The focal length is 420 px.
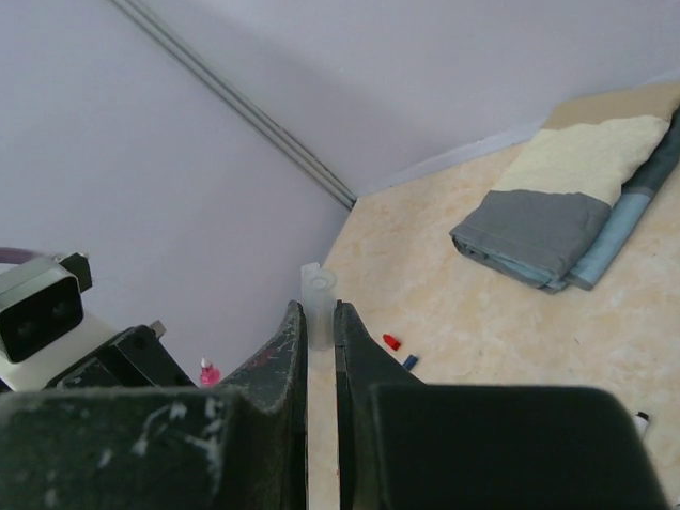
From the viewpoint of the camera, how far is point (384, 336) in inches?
24.07

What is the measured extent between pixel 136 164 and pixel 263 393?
0.84 metres

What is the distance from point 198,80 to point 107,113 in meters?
0.20

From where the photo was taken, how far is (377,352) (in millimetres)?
102

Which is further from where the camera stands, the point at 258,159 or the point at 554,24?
the point at 258,159

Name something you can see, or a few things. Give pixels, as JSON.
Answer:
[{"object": "clear cap", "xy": [319, 284]}]

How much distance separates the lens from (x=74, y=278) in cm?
22.0

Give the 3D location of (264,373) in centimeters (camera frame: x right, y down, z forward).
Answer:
(-1.6, 2.5, 8.9)

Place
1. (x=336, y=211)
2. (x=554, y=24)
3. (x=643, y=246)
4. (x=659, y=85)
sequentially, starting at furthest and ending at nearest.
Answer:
(x=336, y=211)
(x=554, y=24)
(x=659, y=85)
(x=643, y=246)

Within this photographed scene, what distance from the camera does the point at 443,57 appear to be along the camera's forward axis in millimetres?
643

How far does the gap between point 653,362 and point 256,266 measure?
72.7 centimetres

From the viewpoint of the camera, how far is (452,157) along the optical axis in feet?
2.59

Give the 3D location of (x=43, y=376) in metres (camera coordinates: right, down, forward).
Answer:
(-0.158, 0.065, 0.219)

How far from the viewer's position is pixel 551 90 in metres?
0.61

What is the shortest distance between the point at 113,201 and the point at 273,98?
384 millimetres

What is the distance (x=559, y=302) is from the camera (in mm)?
443

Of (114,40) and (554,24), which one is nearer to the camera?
(554,24)

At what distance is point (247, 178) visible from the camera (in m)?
0.93
